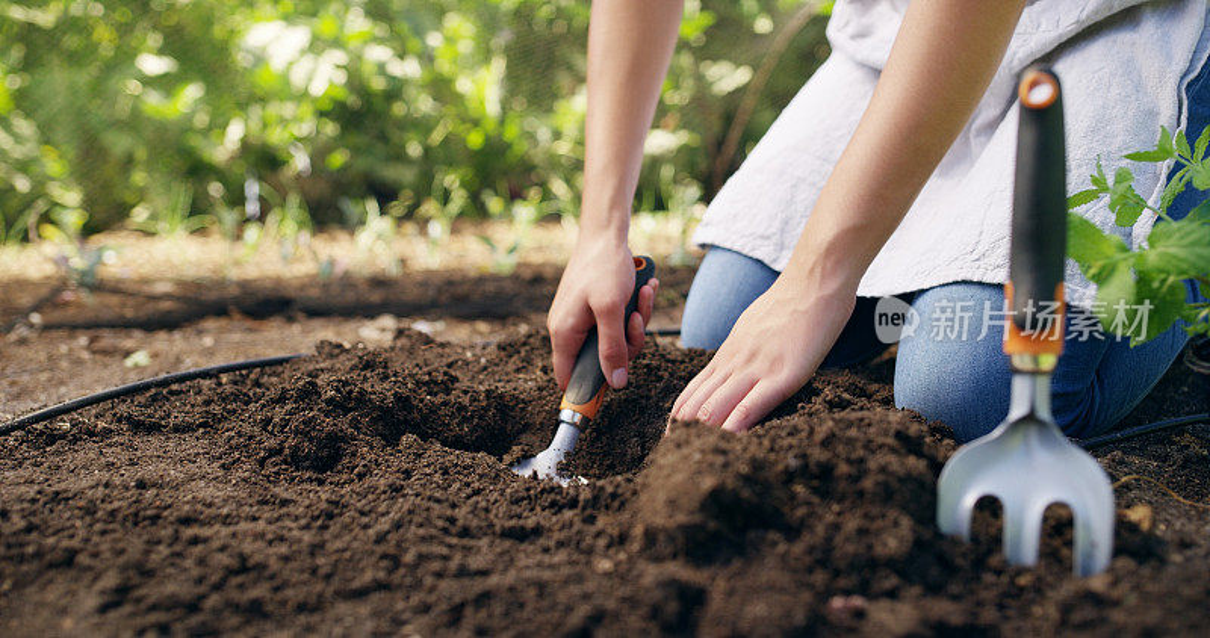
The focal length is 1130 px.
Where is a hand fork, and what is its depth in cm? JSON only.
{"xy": [1032, 354], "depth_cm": 62.7}
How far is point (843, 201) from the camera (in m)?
0.798
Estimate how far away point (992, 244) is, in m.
0.888
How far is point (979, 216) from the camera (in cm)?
90.3
